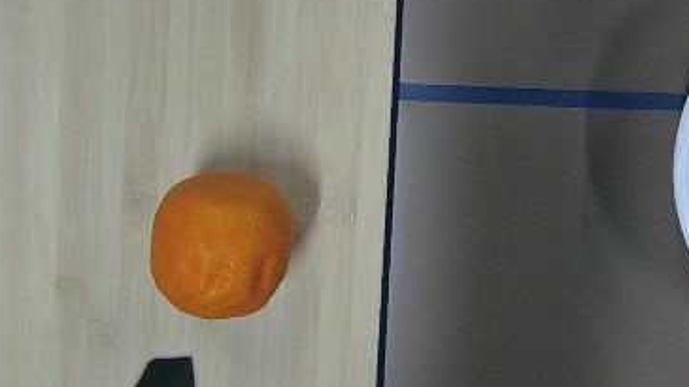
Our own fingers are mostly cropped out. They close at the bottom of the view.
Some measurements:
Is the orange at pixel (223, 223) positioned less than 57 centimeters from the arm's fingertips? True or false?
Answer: true
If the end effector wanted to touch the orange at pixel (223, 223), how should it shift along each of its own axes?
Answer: left: 9.5 centimeters; down: 5.1 centimeters; forward: 26.7 centimeters
